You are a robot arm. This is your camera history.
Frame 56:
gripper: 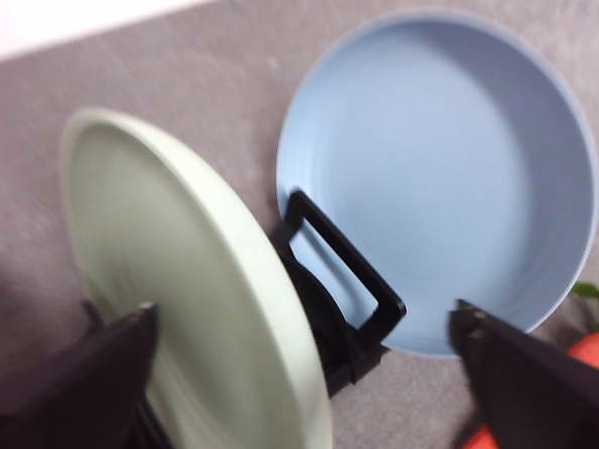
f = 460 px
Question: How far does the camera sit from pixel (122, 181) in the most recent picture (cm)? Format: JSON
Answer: {"answer_cm": 21.0}

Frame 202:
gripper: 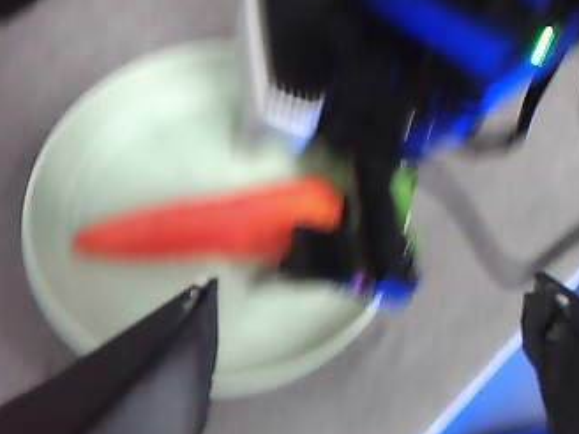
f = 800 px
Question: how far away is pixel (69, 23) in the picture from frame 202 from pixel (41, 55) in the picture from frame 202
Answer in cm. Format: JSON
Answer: {"answer_cm": 2.7}

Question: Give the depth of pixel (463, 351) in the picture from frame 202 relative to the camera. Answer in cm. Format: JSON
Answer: {"answer_cm": 42.8}

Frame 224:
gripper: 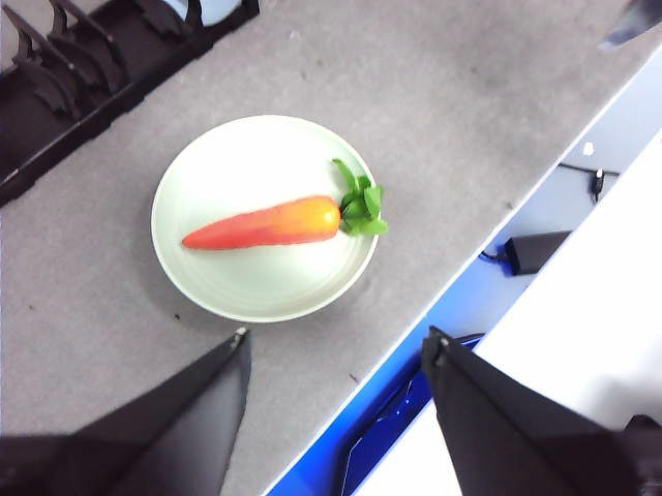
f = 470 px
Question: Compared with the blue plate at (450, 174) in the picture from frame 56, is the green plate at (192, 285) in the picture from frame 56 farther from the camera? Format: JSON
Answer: {"answer": false}

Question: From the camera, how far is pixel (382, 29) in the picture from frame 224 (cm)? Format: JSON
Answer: {"answer_cm": 52.2}

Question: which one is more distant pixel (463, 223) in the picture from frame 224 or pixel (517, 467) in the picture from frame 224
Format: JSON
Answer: {"answer": "pixel (463, 223) in the picture from frame 224"}

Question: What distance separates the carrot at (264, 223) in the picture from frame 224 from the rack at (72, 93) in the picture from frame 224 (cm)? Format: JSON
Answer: {"answer_cm": 24.9}

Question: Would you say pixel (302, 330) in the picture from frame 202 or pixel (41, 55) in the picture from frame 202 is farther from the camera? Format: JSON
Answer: {"answer": "pixel (41, 55) in the picture from frame 202"}

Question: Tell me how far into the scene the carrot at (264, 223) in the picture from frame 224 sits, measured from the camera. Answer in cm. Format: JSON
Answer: {"answer_cm": 40.4}

